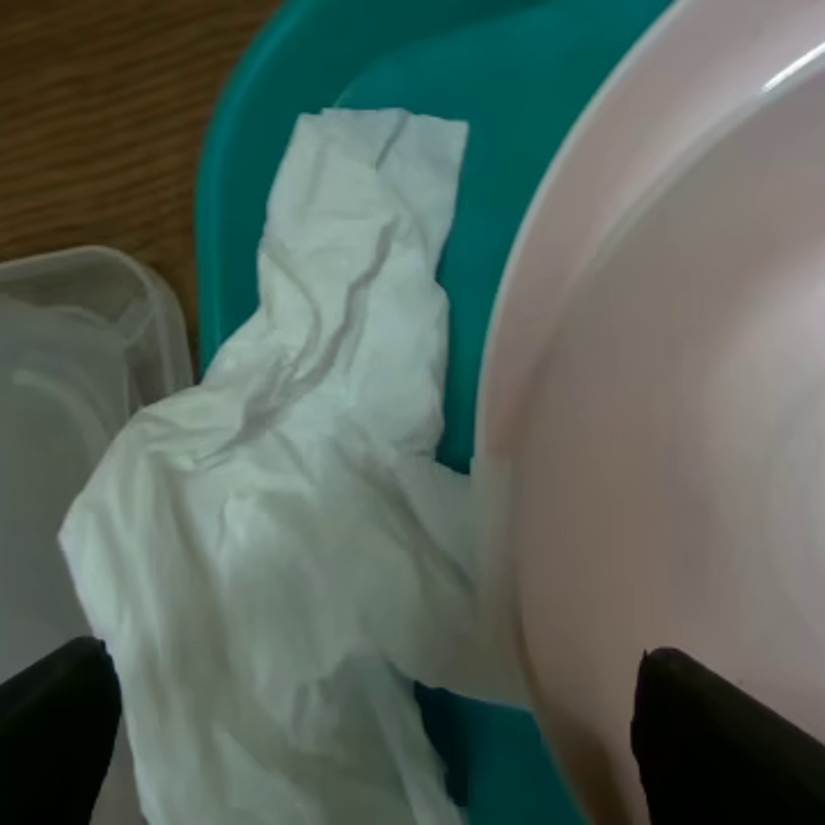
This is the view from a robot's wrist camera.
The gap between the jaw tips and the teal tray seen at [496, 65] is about 117 millimetres.
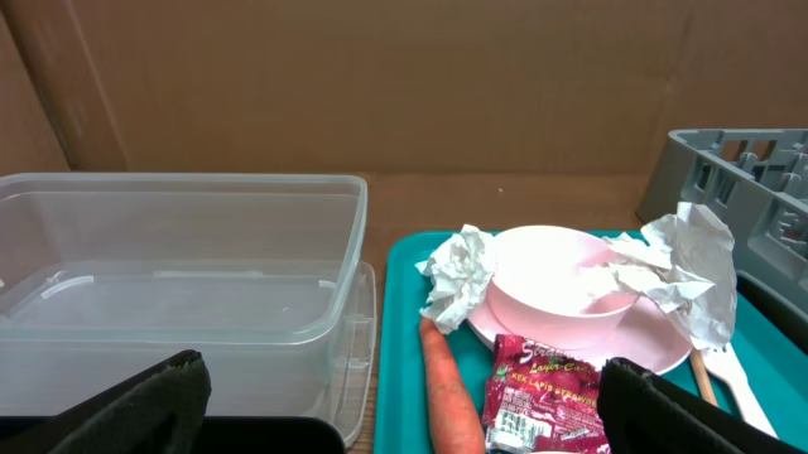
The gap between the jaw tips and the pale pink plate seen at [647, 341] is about 287 millimetres.
